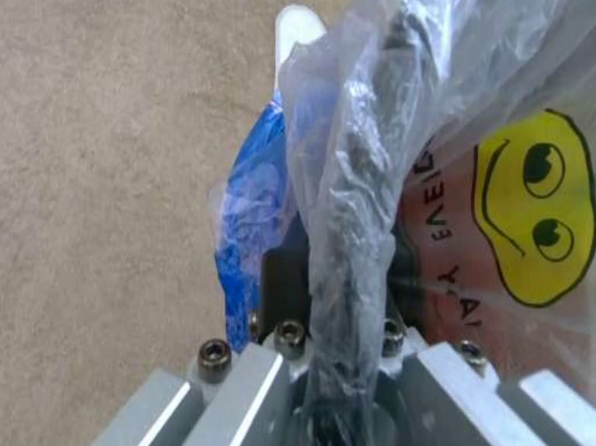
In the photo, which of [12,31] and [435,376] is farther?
[12,31]

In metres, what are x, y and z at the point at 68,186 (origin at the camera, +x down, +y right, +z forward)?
(-0.031, -0.255, 0.406)

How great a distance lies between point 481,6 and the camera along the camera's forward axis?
0.348 feet

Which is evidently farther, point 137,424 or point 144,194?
point 144,194

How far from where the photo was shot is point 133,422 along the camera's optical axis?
0.070 meters

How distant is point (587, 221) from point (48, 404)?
0.430 meters

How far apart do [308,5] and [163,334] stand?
0.427m

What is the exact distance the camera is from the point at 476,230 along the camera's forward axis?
20.9 cm

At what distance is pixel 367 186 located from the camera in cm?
9.5

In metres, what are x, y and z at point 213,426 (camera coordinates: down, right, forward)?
(0.029, -0.016, 0.070)

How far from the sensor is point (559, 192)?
0.609 feet

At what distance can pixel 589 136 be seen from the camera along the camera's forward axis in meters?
0.171

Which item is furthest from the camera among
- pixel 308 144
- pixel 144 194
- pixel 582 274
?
pixel 144 194

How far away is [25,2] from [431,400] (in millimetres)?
562

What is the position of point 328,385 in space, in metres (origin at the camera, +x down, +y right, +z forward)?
(0.030, 0.008, 0.094)

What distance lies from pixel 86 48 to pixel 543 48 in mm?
485

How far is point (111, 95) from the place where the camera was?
17.76 inches

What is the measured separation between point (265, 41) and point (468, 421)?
533 mm

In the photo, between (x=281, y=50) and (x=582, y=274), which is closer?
(x=582, y=274)

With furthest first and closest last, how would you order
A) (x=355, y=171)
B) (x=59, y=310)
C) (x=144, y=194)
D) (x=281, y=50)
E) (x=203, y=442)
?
1. (x=281, y=50)
2. (x=144, y=194)
3. (x=59, y=310)
4. (x=355, y=171)
5. (x=203, y=442)

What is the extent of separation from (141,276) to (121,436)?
0.367 m

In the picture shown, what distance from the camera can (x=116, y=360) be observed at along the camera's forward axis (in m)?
0.375

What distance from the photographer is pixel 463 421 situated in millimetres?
72
